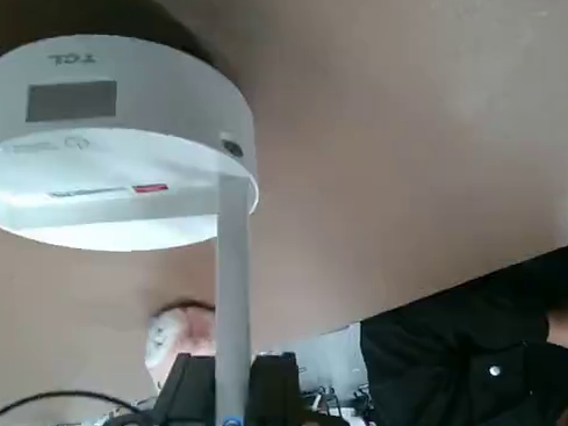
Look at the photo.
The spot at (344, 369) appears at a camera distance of 5273 millimeters.
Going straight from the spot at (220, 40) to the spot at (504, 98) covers 163 millimeters.
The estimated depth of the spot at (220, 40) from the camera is 184 millimeters.
